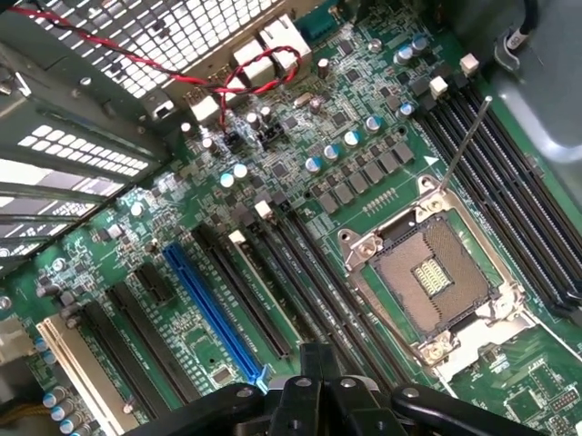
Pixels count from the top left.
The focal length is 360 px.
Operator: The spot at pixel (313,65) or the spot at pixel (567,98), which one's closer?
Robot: The spot at pixel (567,98)
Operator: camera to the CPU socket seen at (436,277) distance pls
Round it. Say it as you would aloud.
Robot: Twenty-one centimetres
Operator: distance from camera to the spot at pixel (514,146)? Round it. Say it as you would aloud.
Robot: Twenty centimetres
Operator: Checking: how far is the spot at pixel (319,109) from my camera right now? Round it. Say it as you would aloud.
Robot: Twenty centimetres
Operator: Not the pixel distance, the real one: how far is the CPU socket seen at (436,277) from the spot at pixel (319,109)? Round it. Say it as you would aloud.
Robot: Twelve centimetres
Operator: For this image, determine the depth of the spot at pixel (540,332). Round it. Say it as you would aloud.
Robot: Twenty centimetres
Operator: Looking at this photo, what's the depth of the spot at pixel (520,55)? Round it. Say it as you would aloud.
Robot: Eighteen centimetres
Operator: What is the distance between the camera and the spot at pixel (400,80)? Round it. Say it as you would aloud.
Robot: Twenty-one centimetres
